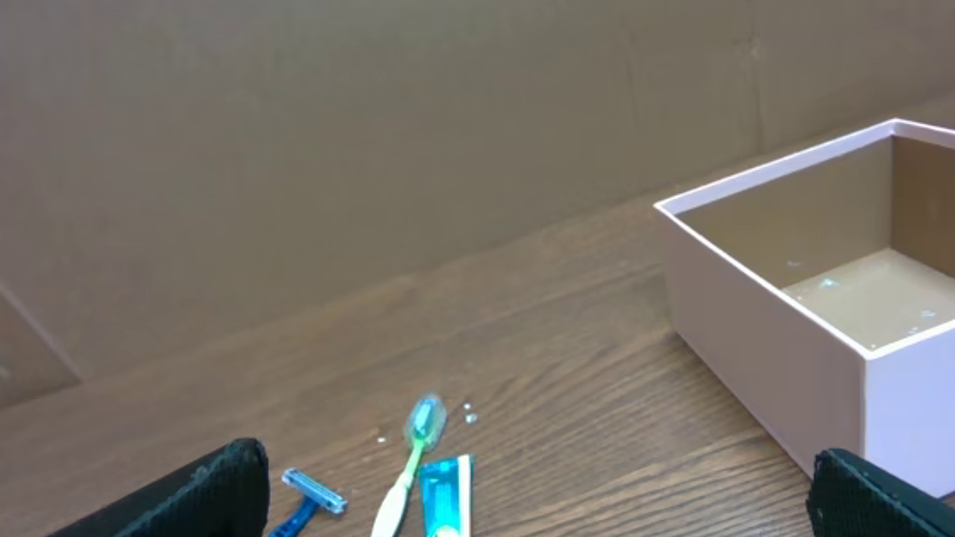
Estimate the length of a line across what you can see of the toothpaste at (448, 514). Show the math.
Real span: about 2.6 cm
Opposite edges: (423, 514), (471, 514)
Apparent span = 471 - 423 = 48 px
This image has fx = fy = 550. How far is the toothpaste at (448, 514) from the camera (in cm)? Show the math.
Distance = focal length * real span / apparent span = 550 * 2.6 / 48 = 29.8 cm
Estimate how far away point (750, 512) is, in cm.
26.5
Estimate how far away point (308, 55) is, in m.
0.49
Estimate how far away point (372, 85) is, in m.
0.52
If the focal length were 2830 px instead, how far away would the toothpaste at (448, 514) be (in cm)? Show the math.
Distance = focal length * real span / apparent span = 2830 * 2.6 / 48 = 153.3 cm
